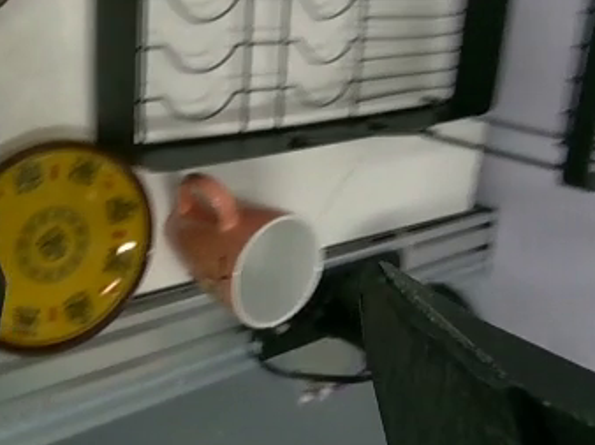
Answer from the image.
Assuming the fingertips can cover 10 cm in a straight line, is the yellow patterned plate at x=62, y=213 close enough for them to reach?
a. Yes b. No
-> b
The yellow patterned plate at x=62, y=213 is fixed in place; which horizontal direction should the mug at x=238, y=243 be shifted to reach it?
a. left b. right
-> a
